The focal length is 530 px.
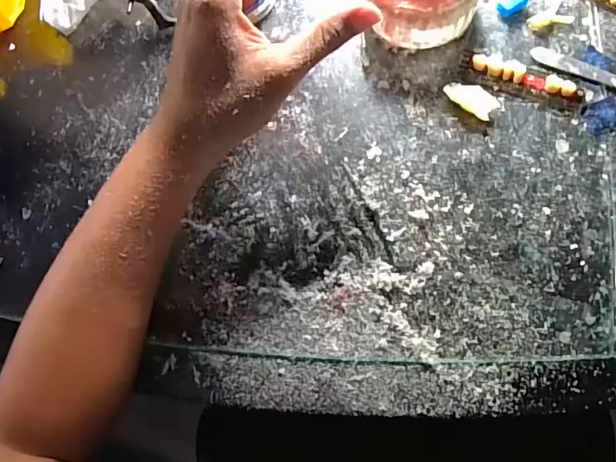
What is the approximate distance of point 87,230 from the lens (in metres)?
0.271

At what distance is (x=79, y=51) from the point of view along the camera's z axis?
0.362 m

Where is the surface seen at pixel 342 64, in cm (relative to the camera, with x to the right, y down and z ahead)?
(1.9, -10.6, 32.8)

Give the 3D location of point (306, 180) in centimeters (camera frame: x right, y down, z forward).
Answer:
(-0.1, -3.0, 31.8)

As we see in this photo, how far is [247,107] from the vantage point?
252mm

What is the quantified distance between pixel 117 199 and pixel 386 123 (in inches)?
6.50

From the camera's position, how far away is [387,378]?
11.58 inches

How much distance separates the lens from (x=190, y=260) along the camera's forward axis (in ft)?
1.054

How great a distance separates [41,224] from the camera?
1.124ft

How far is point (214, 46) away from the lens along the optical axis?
24.0 cm

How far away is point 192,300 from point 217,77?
0.137m

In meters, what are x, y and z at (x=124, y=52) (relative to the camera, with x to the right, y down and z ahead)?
(-0.139, -0.124, 0.356)

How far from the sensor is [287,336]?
0.304 metres

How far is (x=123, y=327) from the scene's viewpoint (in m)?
0.278
